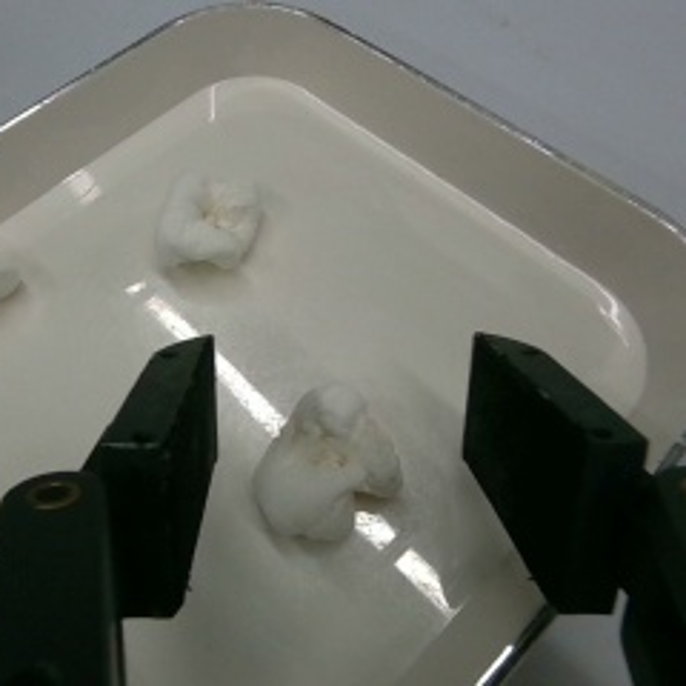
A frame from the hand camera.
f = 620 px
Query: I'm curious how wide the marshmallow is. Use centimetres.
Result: 2.5 centimetres
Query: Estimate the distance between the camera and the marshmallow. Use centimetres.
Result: 10.4 centimetres
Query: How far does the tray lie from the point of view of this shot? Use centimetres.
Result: 12.9 centimetres
